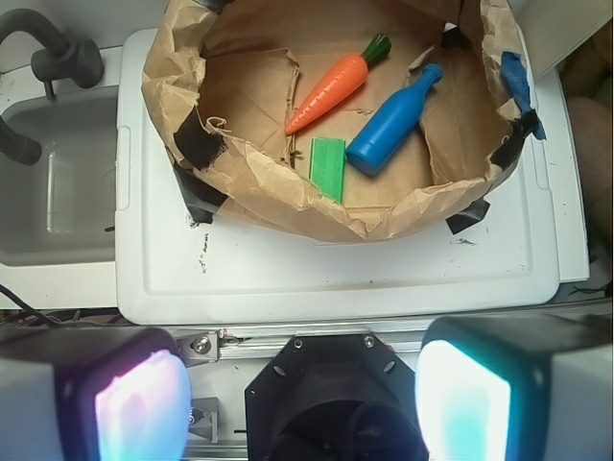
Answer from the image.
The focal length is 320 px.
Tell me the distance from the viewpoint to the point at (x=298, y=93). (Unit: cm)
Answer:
28.9 centimetres
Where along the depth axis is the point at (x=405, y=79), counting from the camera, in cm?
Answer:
28.0 centimetres
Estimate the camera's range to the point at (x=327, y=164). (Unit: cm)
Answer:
26.8 centimetres
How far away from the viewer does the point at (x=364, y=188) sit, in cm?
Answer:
27.4 centimetres
